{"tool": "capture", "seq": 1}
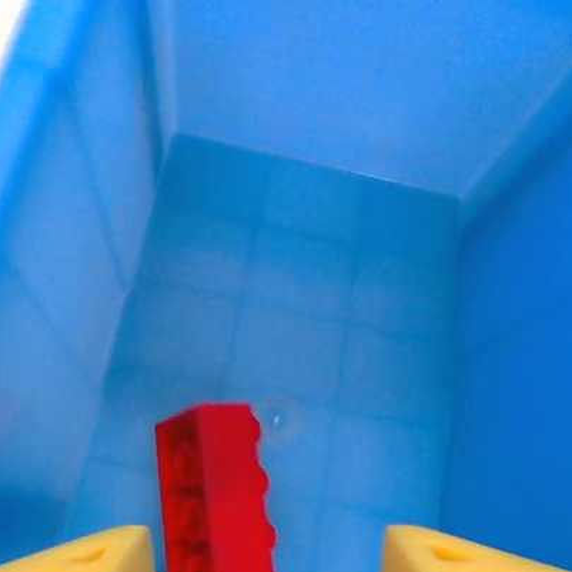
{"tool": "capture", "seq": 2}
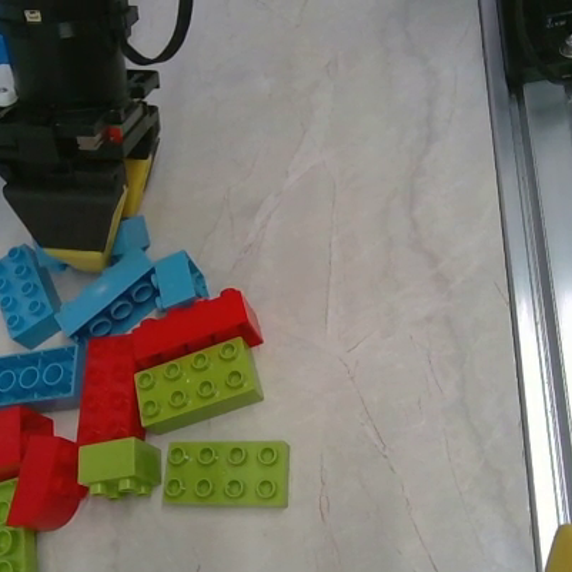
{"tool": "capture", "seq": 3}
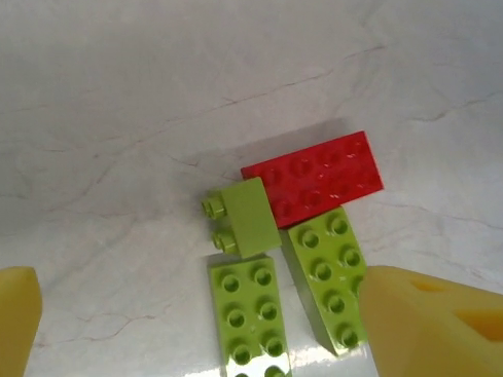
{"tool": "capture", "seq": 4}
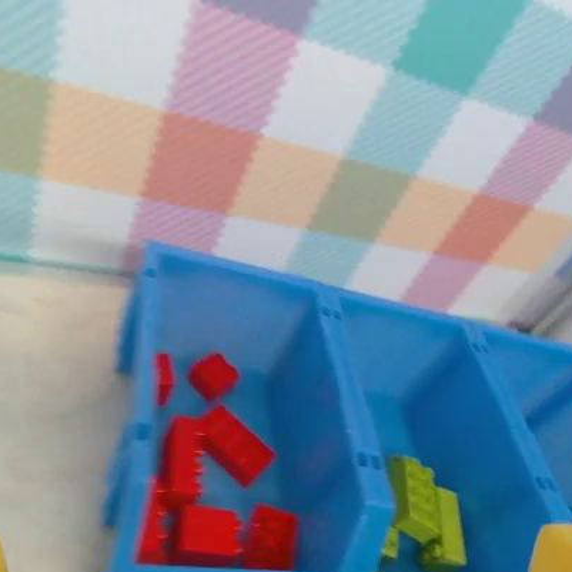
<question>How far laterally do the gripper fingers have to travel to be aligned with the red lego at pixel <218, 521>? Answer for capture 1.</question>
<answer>1.2 centimetres to the left</answer>
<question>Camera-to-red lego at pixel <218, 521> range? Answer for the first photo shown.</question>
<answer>14.3 centimetres</answer>
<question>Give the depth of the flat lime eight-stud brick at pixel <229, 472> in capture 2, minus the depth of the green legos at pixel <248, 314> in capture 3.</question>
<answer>9.1 centimetres</answer>
